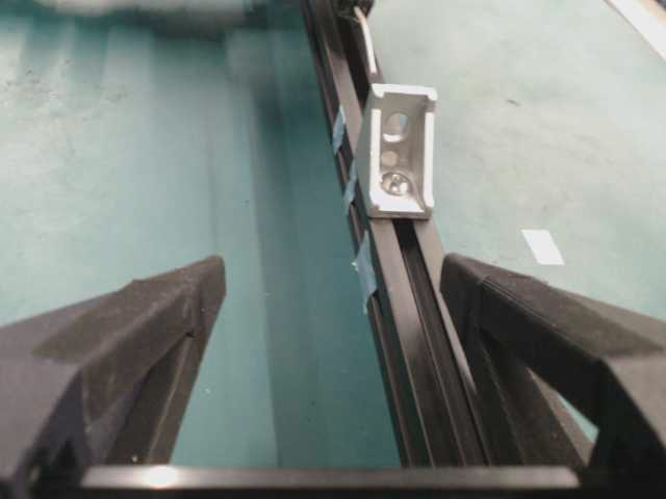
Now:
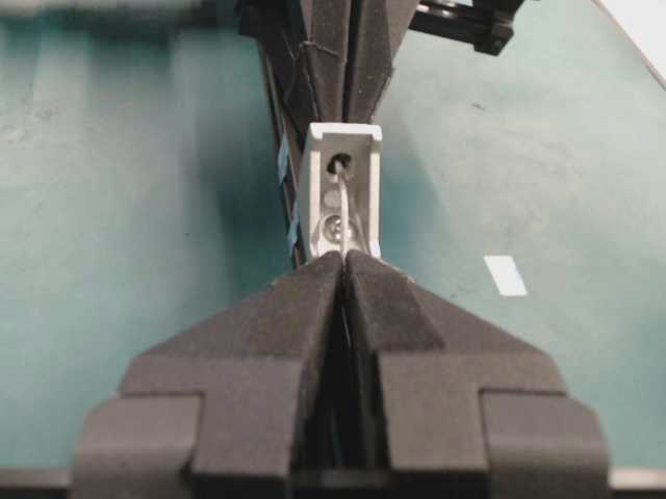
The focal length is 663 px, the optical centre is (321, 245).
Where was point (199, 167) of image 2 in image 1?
[256, 146]
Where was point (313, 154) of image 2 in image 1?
[374, 111]
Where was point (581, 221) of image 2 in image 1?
[613, 203]
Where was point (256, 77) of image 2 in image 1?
[305, 71]
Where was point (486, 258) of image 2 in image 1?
[524, 231]
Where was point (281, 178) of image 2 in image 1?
[336, 148]
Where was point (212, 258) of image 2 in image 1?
[272, 222]
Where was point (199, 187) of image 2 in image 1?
[257, 163]
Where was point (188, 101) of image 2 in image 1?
[244, 90]
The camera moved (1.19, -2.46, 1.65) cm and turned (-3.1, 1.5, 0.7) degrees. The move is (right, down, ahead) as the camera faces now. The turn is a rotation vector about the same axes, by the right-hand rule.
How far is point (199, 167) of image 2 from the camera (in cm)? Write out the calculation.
Same point in image 1: (256, 146)
Lens distortion: small
With the camera's turn undone = (256, 146) rotated by (3.1, -1.5, -0.7) degrees = (236, 110)
Parallax in y = 110 - 167 = -57 px
Pixels from centre = 110 - 245 = -135 px
Depth = (focal length * move down - pixels from centre * move ahead) / parallax = (663 * (-2.46) - (-135) * 1.65) / (-57) = (-1630.98 - (-222.75)) / (-57) = -1408.23 / (-57) = 24.7 cm
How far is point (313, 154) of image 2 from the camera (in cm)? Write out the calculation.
Same point in image 1: (374, 111)
Lens distortion: small
With the camera's turn undone = (374, 111) rotated by (3.1, -1.5, -0.7) degrees = (355, 73)
Parallax in y = 73 - 154 = -81 px
Pixels from centre = 73 - 245 = -172 px
Depth = (focal length * move down - pixels from centre * move ahead) / parallax = (663 * (-2.46) - (-172) * 1.65) / (-81) = (-1630.98 - (-283.8)) / (-81) = -1347.18 / (-81) = 16.6 cm
